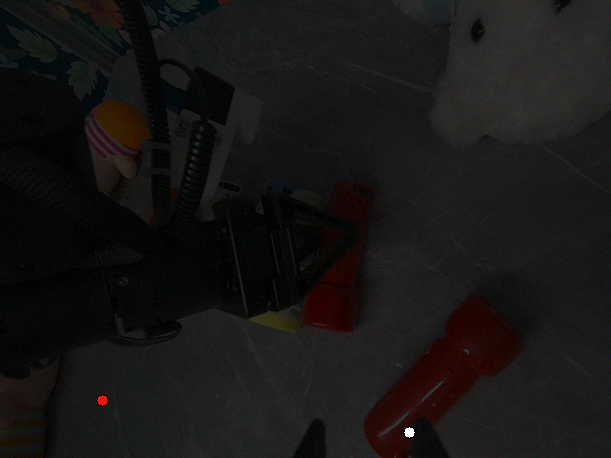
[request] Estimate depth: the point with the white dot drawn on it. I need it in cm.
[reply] Approximately 20.9 centimetres.
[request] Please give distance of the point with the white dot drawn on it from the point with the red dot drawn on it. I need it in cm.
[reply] Approximately 42.5 centimetres.
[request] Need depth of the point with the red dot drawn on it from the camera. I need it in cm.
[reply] Approximately 47.3 centimetres.
